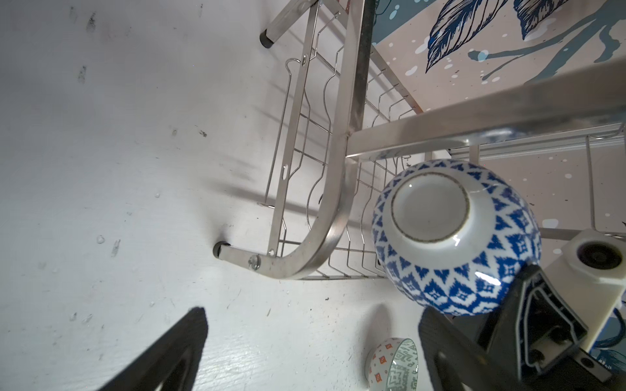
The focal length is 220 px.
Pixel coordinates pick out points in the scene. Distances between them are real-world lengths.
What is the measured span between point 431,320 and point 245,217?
0.191m

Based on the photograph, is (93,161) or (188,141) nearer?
(93,161)

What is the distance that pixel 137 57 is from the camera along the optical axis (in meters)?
0.176

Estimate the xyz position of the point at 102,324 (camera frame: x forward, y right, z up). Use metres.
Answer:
(0.157, -0.150, -0.090)

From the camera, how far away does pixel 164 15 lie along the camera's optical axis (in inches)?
7.47

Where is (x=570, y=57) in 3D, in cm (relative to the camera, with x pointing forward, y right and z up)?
(42.4, 49.9, 24.0)

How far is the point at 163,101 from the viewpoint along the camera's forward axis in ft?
0.615

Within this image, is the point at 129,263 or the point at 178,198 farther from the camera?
the point at 178,198

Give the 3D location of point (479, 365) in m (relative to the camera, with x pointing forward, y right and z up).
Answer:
(0.064, 0.049, -0.047)

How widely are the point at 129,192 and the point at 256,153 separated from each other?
0.117 meters

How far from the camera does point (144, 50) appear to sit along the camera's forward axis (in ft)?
0.588

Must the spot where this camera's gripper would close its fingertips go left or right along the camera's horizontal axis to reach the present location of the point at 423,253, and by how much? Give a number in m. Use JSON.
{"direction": "right", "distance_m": 0.074}

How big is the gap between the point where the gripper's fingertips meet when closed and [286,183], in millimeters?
95

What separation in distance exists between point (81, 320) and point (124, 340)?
3.1 cm

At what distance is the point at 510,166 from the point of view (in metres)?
0.708

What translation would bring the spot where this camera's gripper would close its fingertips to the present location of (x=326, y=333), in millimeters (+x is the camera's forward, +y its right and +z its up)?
(221, 22, -141)

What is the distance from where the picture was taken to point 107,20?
16.4 cm

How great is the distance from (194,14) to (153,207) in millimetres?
171

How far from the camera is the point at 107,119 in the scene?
16.3 cm

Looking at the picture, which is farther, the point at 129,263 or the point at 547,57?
the point at 547,57

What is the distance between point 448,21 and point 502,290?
44.9 cm

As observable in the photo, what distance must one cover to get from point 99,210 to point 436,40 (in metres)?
0.564

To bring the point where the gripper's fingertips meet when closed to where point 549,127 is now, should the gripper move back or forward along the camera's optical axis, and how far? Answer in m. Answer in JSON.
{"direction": "back", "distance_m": 0.029}

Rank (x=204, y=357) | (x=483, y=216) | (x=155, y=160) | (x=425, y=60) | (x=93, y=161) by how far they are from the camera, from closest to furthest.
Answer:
(x=483, y=216) → (x=93, y=161) → (x=155, y=160) → (x=204, y=357) → (x=425, y=60)

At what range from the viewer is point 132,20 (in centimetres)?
17.5

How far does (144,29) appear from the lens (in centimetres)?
18.0

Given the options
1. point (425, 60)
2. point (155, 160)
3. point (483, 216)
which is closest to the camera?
point (483, 216)
